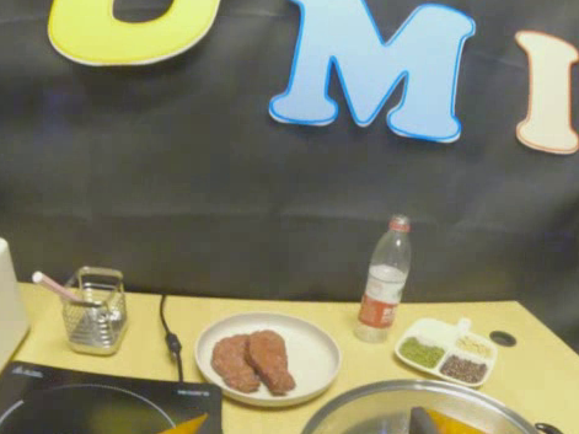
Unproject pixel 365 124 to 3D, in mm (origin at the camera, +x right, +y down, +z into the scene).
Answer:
(130, -183, 658)

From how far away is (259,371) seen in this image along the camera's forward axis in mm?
494

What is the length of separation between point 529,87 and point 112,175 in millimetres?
806

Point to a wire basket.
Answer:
(94,310)

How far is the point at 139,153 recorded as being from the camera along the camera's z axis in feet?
2.028

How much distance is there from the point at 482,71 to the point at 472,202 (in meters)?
0.290

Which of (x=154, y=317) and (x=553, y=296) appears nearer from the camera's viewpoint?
(x=154, y=317)

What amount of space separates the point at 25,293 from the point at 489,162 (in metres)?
0.934

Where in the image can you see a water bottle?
(382, 279)

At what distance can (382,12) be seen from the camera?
23.73 inches

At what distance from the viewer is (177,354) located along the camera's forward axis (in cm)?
49.1

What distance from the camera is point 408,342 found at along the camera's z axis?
58.0 centimetres

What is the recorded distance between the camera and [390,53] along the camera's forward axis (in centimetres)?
61.9

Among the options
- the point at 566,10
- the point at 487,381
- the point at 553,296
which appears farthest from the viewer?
the point at 553,296

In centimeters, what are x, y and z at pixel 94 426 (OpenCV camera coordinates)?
(-20.6, 23.9, 31.5)

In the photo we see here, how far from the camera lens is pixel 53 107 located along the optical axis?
0.559 metres

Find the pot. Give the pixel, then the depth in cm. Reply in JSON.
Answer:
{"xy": [333, 427], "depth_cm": 37.1}

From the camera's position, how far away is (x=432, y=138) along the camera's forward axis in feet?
2.184

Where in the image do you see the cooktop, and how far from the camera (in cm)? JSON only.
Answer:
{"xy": [75, 414], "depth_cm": 32.3}

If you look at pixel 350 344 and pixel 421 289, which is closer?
pixel 350 344

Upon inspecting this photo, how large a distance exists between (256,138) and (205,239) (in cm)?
21.7
